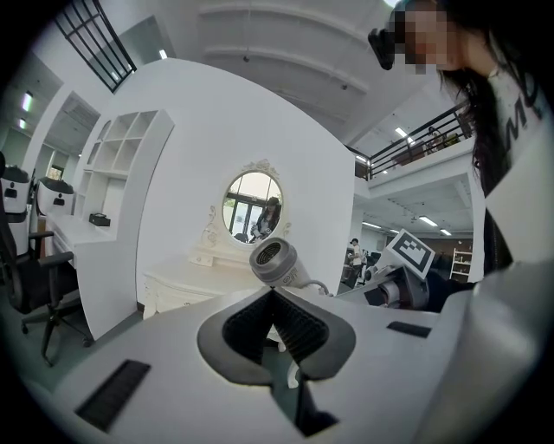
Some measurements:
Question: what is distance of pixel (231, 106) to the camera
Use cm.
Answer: 99.0

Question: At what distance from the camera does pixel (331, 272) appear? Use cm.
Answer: 106.8

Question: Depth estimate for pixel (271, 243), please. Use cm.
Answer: 19.9

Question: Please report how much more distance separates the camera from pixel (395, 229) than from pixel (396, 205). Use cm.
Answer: 126.8

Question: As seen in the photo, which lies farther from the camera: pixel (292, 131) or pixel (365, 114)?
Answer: pixel (365, 114)

